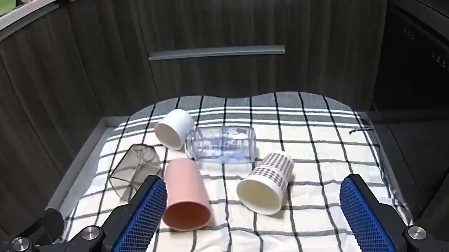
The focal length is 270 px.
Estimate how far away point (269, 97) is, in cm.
66.8
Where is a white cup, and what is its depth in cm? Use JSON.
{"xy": [174, 129], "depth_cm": 49.5}
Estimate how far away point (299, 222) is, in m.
0.38
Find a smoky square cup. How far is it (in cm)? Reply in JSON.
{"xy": [134, 170], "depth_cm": 40.1}
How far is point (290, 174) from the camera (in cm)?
42.1
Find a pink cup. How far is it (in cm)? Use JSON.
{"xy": [185, 194], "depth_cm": 35.3}
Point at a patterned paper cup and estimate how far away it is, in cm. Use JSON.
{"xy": [266, 183], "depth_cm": 36.7}
